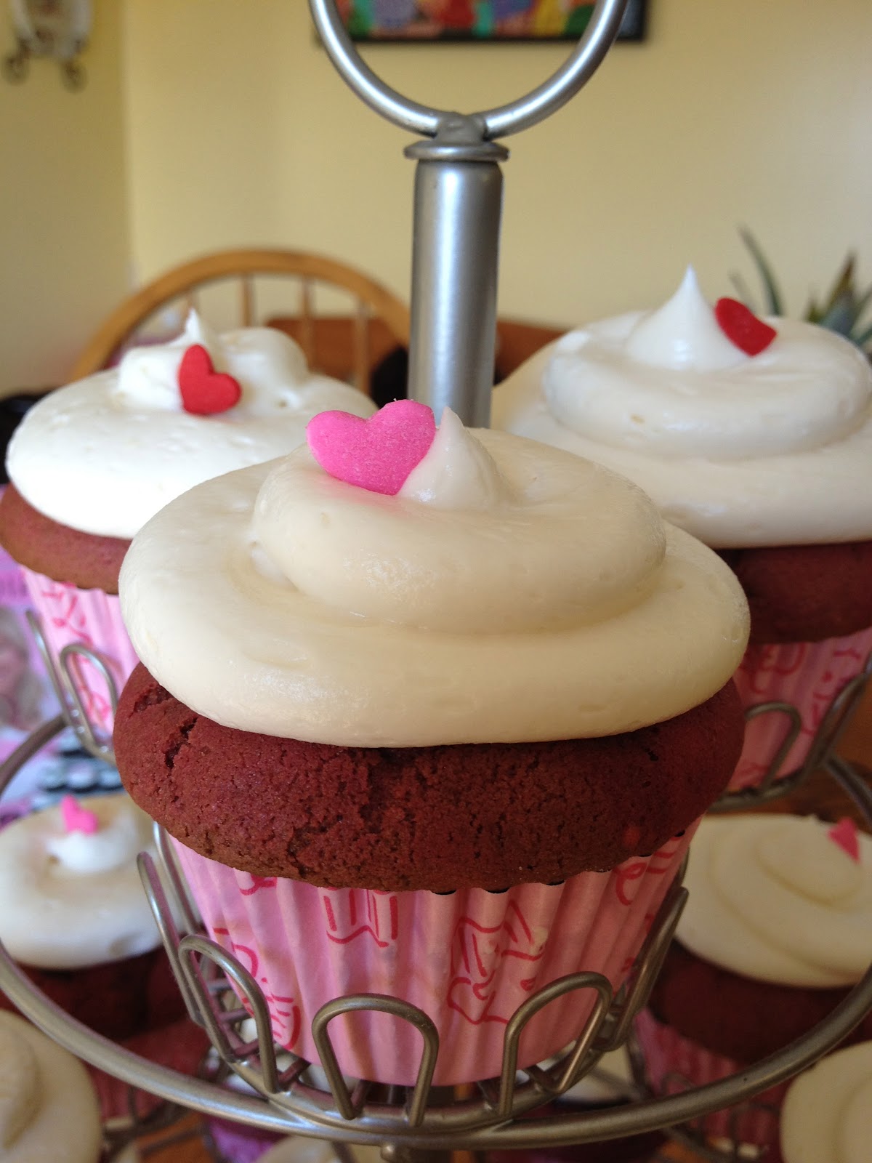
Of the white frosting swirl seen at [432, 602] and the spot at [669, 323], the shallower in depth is the white frosting swirl seen at [432, 602].
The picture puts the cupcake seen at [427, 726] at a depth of 0.15 metres.
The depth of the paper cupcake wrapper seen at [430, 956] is 0.17 metres.
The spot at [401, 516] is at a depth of 0.16 metres.
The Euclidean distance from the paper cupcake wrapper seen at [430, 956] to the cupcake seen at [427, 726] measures 0.04 metres.
